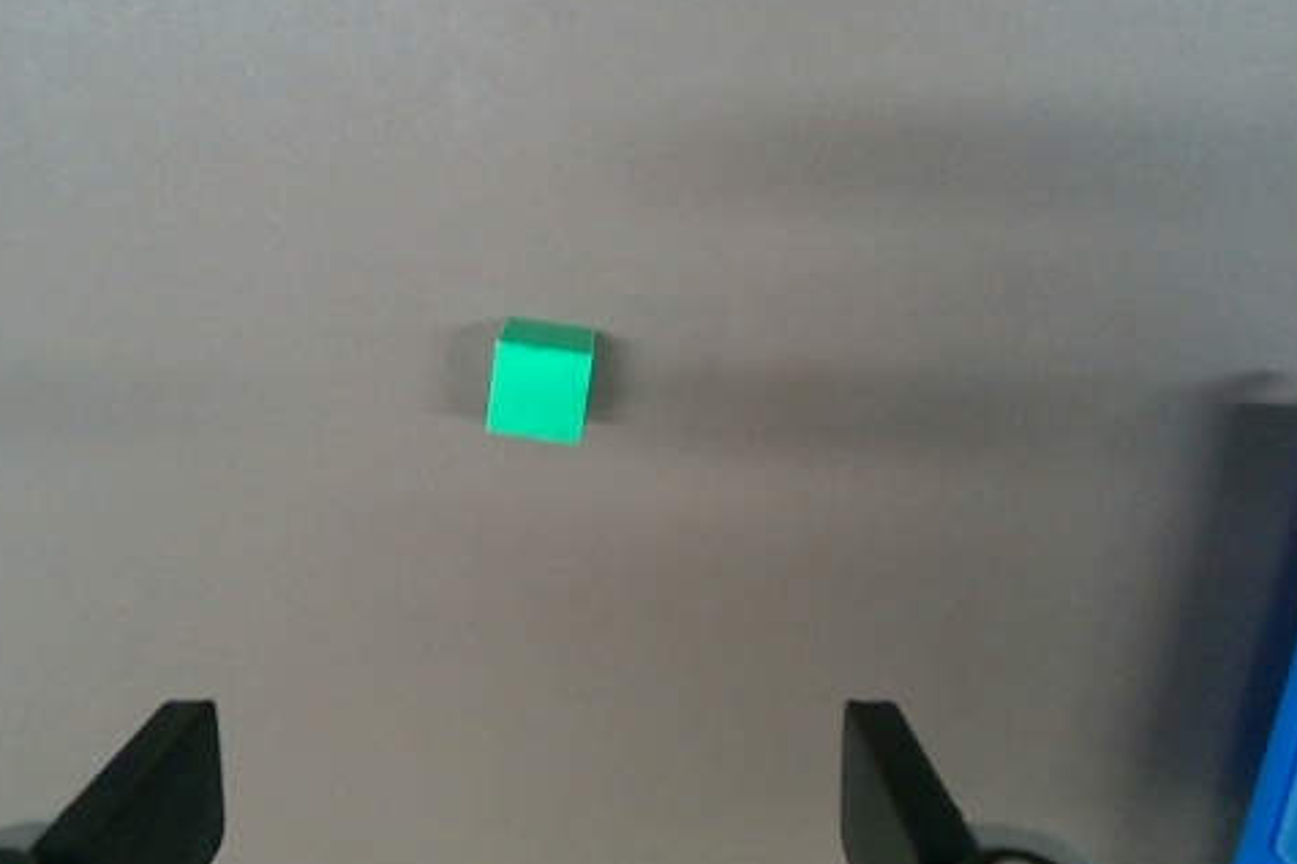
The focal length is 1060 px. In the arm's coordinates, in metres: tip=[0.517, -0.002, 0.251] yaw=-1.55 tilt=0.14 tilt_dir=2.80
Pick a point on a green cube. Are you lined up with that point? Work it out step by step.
Green cube: pixel (540, 385)
Going straight down, the gripper lands at: (604, 388)
Gap right in the image ≈ -0.022 m
Gap up in the image ≈ 0.009 m
Image right, in the arm's axes = (cos(yaw), sin(yaw)) = (cos(-1.55), sin(-1.55)) = (0.021, -1.000)
Image up, in the arm's axes = (-sin(yaw), cos(yaw)) = (1.000, 0.021)
Move = gap right * image right + gap up * image up = -0.022 * (0.021, -1.000) + 0.009 * (1.000, 0.021) = (0.009, 0.022) m
New position = tip + move = (0.517, -0.002) + (0.009, 0.022) = (0.526, 0.020) m
Length of the move = sqrt(0.009^2 + 0.022^2) = 0.024 m
Lined up (within 0.02 m)? 0.024 >= 0.02, so no
